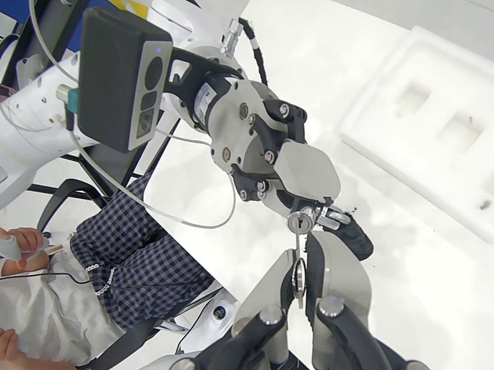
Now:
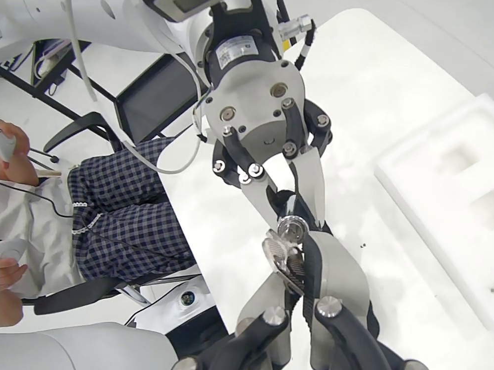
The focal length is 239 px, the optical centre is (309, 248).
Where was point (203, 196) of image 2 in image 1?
[197, 219]
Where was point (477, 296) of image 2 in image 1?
[470, 218]
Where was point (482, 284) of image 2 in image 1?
[470, 205]
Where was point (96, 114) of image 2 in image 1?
[70, 180]
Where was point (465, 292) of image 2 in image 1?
[458, 217]
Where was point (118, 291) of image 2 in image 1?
[157, 329]
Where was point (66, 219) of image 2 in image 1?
[86, 285]
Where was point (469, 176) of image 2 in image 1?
[428, 109]
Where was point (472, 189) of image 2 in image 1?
[435, 121]
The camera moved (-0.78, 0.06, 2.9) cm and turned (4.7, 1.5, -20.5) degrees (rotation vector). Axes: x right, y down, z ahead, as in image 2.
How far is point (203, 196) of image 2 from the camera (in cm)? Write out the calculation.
Match in image 1: (197, 219)
Lens distortion: small
With the camera's turn undone = (197, 219) rotated by (-4.7, -1.5, 20.5) degrees = (205, 200)
Parallax in y = 200 - 196 = 4 px, too small to triangulate
Depth ≈ 50.8 cm
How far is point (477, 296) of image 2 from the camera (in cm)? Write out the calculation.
Match in image 1: (470, 218)
Lens distortion: too large to triangulate
Depth ≈ 31.5 cm
